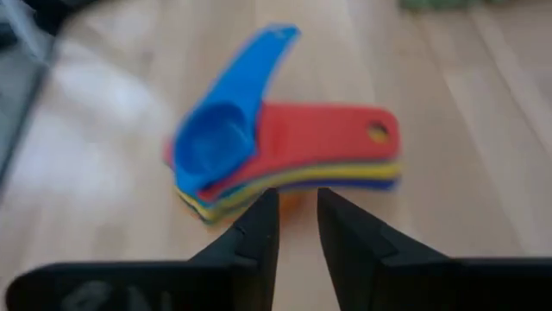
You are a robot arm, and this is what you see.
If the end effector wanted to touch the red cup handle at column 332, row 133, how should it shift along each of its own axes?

right: 2.0 cm, up: 1.4 cm, forward: 4.8 cm

